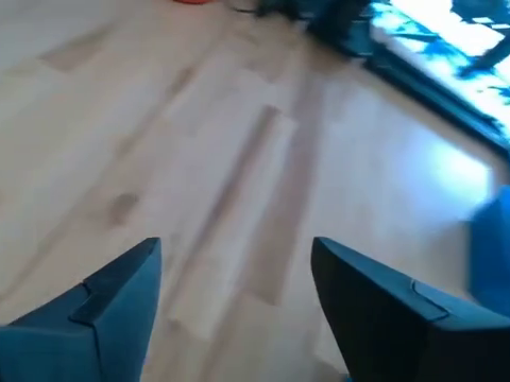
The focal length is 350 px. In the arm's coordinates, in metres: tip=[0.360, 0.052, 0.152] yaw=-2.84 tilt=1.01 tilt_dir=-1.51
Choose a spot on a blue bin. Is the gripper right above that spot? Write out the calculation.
Blue bin: pixel (498, 292)
Spot straight below the gripper: (142, 346)
Gap right in the image ≈ 0.368 m
Gap up in the image ≈ 0.071 m
Image right, in the arm's axes = (cos(yaw), sin(yaw)) = (cos(-2.84), sin(-2.84)) = (-0.955, -0.297)
Image up, in the arm's axes = (-sin(yaw), cos(yaw)) = (0.297, -0.955)
Move = gap right · image right + gap up · image up = 0.368 · (-0.955, -0.297) + 0.071 · (0.297, -0.955) = (-0.330, -0.177) m
Target = tip + move = (0.360, 0.052) + (-0.330, -0.177) = (0.030, -0.125) m
Length of the move = √((-0.330)² + (-0.177)²) = 0.374 m
Lined up (within 0.02 m)? 0.374 ≥ 0.02, so no
